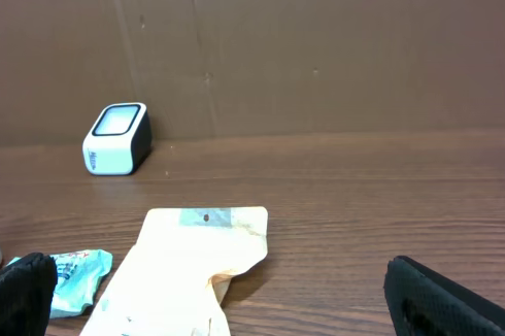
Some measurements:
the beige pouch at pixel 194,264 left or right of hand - left
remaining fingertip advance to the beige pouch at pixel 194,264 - 17.8 centimeters
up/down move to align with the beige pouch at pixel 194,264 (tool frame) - down 16.6 centimeters
